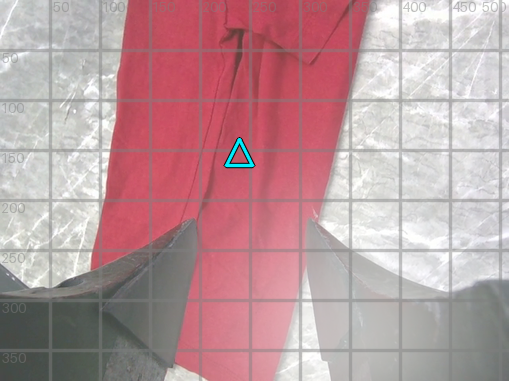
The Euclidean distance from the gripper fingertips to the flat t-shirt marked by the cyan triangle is 6 inches.
